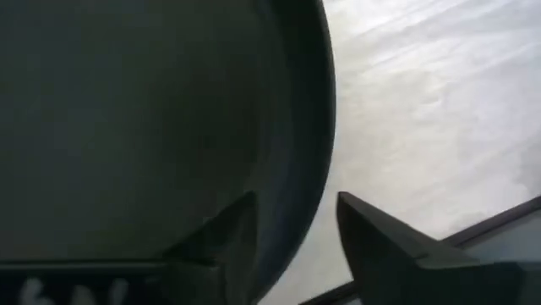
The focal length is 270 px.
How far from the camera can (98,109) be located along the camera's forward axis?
0.416 feet

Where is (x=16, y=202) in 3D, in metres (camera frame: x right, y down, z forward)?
(-0.124, 0.023, 0.131)

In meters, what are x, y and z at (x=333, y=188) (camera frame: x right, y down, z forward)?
(0.038, 0.021, 0.173)

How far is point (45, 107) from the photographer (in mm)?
124

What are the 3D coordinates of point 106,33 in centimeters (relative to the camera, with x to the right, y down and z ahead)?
(-7.4, -5.4, 12.0)

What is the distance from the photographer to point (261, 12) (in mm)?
127

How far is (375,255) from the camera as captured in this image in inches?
2.88

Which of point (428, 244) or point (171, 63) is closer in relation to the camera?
point (428, 244)

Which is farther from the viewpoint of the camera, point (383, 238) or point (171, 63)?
point (171, 63)

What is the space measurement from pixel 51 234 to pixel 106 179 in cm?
4.0

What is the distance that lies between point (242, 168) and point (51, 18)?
0.347 ft

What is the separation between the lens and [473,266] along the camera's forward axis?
0.140 feet

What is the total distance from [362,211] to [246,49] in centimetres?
9.0

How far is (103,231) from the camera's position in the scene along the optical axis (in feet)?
0.456

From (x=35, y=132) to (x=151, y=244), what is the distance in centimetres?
7.6

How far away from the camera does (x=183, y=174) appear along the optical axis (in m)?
0.137

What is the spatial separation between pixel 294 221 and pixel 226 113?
2.57 inches

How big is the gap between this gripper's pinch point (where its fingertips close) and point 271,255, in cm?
4.9

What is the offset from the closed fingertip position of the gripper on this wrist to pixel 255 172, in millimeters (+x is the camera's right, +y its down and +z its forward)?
(-19, -11, 30)

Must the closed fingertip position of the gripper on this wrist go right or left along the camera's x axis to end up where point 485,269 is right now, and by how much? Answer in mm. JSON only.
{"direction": "right", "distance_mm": 22}

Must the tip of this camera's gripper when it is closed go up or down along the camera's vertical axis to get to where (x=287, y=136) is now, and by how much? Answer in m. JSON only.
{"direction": "up", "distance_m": 0.029}

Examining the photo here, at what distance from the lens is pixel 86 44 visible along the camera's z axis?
12.1 cm

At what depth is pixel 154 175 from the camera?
13.6 centimetres

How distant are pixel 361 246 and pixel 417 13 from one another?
5.65 inches
